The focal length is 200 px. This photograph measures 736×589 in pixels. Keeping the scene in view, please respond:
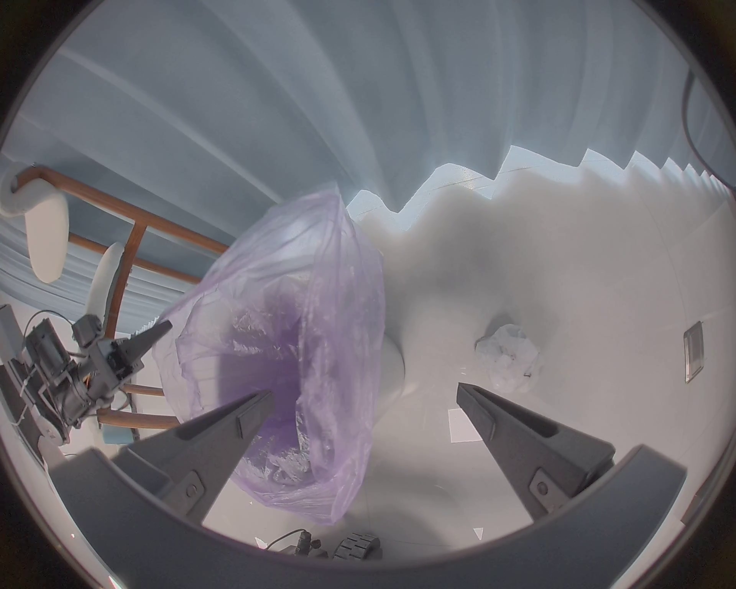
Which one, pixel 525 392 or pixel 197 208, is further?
pixel 197 208

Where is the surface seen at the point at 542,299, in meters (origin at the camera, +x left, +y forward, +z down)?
(-0.317, 0.285, 0.007)

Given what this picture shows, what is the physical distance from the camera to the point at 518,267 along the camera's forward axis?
0.32m

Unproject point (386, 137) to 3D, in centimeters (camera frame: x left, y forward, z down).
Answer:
(-3.4, 29.8, -28.1)

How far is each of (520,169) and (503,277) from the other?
28.6cm

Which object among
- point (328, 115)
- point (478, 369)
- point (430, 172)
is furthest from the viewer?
point (430, 172)

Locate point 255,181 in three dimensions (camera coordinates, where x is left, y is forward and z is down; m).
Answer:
(0.214, 0.318, -0.217)

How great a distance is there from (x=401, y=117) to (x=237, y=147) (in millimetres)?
291

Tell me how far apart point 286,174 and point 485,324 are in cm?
48.1

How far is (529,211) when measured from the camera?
325 mm

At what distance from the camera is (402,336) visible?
1.252 feet

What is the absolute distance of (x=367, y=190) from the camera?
442mm

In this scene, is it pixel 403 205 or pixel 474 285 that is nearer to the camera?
pixel 474 285

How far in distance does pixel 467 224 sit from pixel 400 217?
15.2 centimetres

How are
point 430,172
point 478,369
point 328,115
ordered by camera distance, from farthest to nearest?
1. point 430,172
2. point 478,369
3. point 328,115

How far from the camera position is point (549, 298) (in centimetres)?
28.0

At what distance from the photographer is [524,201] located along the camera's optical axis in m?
0.33

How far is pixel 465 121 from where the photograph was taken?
0.883 feet

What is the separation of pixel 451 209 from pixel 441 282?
0.17 m

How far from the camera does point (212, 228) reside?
39.2 centimetres

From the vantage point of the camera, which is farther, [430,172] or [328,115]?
[430,172]

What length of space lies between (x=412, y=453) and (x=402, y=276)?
1.188 ft

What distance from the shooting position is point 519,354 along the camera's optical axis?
22.5 centimetres
